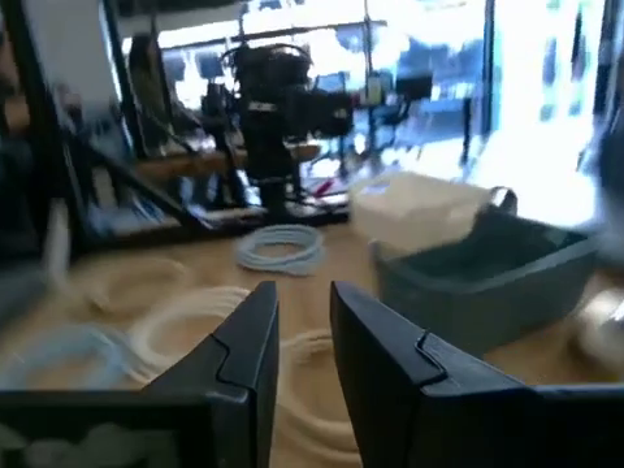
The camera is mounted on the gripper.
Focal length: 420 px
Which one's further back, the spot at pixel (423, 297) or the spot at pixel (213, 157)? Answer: Looks like the spot at pixel (213, 157).
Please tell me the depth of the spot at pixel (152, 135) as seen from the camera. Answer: 204 cm from the camera.
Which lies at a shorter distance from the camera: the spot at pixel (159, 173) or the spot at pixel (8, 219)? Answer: That would be the spot at pixel (8, 219).
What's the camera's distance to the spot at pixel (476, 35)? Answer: Looks like 416 cm.
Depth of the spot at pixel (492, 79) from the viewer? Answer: Approximately 430 cm.
